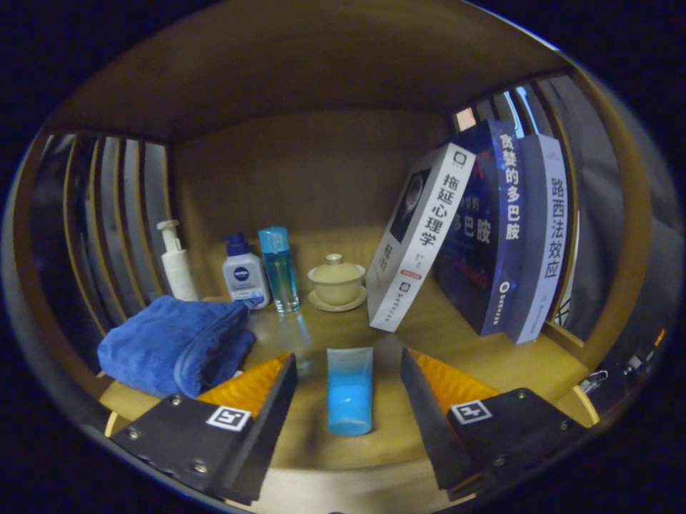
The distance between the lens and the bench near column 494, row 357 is 0.185 metres.
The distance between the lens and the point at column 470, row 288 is 0.255 metres.
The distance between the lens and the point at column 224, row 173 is 0.341 metres.
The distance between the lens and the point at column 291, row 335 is 0.277 metres.
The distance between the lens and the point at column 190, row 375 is 0.133 metres.
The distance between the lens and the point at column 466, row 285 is 0.267 metres.
